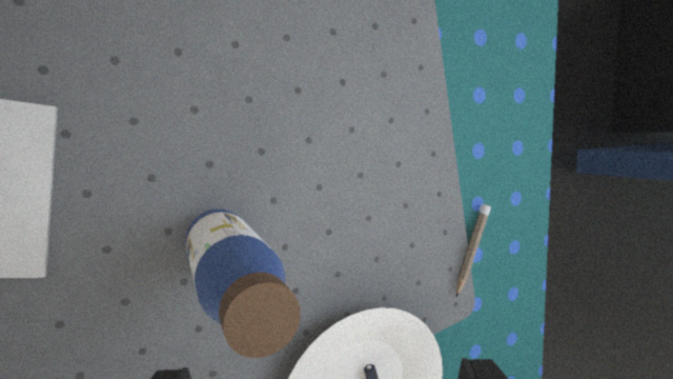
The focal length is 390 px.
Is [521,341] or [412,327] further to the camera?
[521,341]

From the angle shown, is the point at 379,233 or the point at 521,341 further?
the point at 521,341

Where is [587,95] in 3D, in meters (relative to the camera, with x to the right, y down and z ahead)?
(1.000, -0.375, 1.538)

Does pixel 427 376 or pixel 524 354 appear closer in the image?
pixel 427 376

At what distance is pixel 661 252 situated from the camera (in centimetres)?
190.1

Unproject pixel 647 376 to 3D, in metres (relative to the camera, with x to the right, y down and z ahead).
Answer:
(1.598, 0.960, 1.983)

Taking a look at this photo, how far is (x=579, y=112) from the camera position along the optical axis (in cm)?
153.2

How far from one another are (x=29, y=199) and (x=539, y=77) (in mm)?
428

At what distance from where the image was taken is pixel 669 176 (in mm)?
1272

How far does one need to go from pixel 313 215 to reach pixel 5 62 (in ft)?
0.68

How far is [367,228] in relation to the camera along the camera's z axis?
1.051 ft

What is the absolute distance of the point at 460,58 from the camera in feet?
1.12

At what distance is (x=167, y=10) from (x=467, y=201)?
0.945ft

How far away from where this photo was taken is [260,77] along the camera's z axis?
0.886ft

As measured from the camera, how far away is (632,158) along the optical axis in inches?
53.83

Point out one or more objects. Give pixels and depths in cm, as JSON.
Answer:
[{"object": "bottle", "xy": [241, 284], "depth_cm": 14.9}, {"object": "pencil", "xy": [472, 246], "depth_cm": 36.1}]

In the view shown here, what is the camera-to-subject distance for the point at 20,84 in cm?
21.7

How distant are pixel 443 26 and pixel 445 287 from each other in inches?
9.22
